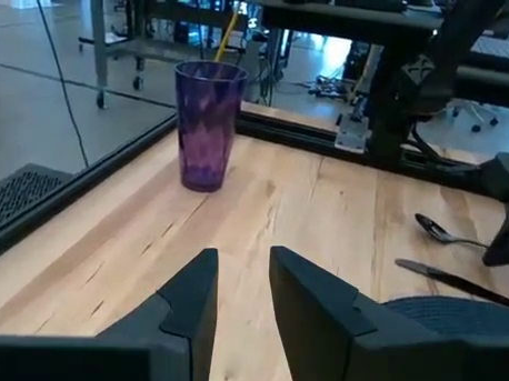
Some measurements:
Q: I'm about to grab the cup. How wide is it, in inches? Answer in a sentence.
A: To fit around the cup, the fingers should spread 2.8 in.
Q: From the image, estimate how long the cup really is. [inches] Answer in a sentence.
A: The span of the cup along its longest direction is 6.7 in.
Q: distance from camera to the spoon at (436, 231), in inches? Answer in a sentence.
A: The camera sees the spoon at (436, 231) at a depth of 18.2 in.
